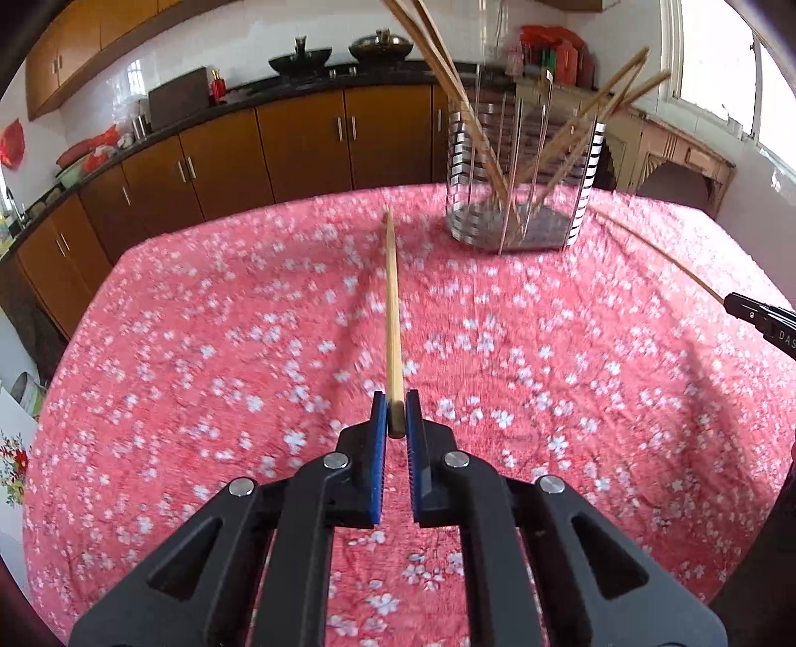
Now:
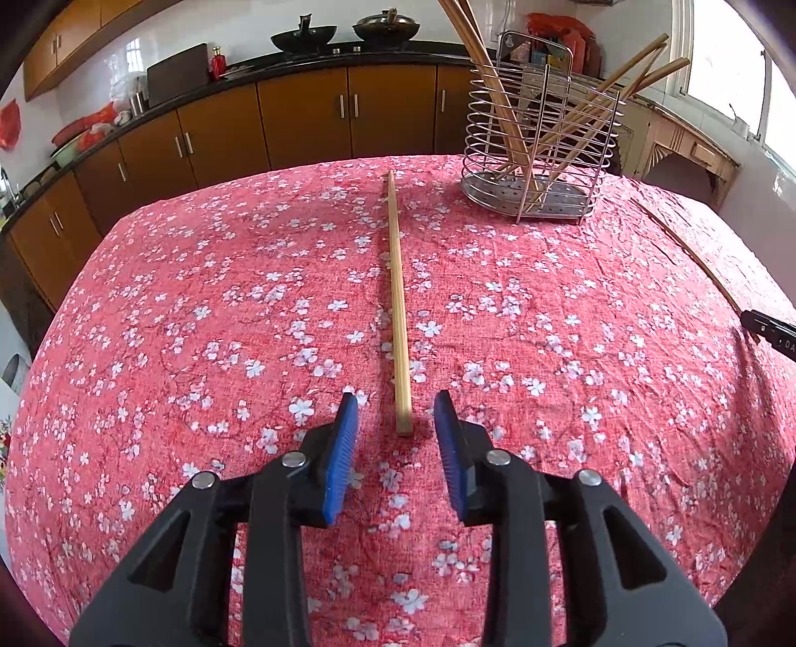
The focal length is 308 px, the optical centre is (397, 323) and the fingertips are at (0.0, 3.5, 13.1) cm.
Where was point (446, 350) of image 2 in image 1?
[422, 387]
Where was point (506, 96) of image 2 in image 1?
[483, 133]
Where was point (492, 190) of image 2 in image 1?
[475, 225]
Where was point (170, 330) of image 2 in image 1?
[179, 366]
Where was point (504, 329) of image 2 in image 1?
[477, 366]
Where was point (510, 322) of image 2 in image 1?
[483, 358]
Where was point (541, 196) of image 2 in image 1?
[521, 228]
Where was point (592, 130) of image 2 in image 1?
[570, 158]
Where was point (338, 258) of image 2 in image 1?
[327, 299]
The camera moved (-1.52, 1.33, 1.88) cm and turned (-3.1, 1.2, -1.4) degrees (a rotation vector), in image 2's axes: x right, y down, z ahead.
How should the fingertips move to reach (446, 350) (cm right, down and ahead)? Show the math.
In image 1: (422, 387)
Lens distortion: small
Corrected for the turn = (422, 387) rotated by (3.1, -1.2, 1.4) degrees = (414, 370)
Parallax in x = 414 - 446 = -32 px
Pixels from centre = 414 - 397 = 17 px
Depth = (focal length * move right - pixels from centre * move ahead) / parallax = (308 * (-1.52) - 17 * 1.88) / (-32) = (-468.16 - 31.96) / (-32) = -500.12 / (-32) = 15.6 cm
Right of the camera = (x - centre x) * depth / focal length = (446 - 397) * 15.6 / 308 = 2.5 cm
Down from the camera = (y - centre y) * depth / focal length = (350 - 323) * 15.6 / 308 = 1.4 cm
Offset = (right, down, depth) - fingertips = (2.5, 1.4, 15.6) - (0.0, 3.5, 13.1) = (2.5, -2.1, 2.5) cm
Between the fingers? no
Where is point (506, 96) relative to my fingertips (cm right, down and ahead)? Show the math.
In image 1: (483, 133)
Lens distortion: too large to triangulate
Depth by eye ~ 17.2 cm
Right of the camera ~ 8.1 cm
Down from the camera ~ -16.9 cm
Offset = (right, down, depth) - fingertips = (8.1, -16.9, 17.2) - (0.0, 3.5, 13.1) = (8.1, -20.4, 4.1) cm
Between the fingers? no
